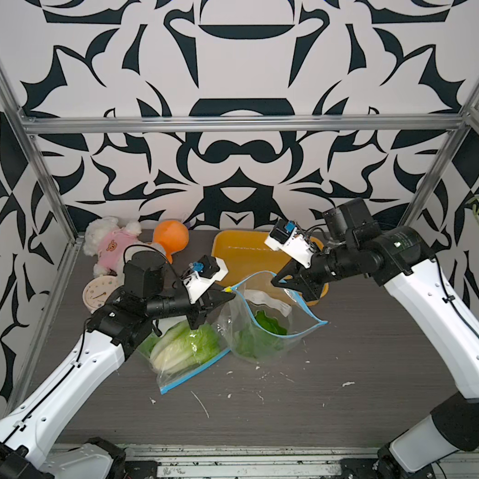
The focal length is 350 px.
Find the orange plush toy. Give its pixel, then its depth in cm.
(172, 235), 112.2 cm
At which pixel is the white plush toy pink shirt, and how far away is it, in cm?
(107, 240), 108.6 cm
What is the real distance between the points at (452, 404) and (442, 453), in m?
0.133
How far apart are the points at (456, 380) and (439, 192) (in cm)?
82.1
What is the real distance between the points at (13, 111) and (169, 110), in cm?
40.6
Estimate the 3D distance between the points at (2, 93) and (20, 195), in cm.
25.2
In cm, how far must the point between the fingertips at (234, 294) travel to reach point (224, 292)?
3.4
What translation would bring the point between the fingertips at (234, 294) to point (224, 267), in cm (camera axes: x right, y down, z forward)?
-2.0, -5.4, -8.9
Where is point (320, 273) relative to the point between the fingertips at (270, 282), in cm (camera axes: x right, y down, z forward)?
7.4, -2.0, -9.7
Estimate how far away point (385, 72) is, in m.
0.871
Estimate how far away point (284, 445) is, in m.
0.803
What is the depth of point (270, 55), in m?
0.836
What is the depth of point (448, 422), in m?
0.474
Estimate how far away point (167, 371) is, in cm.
83.0
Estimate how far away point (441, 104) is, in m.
0.942
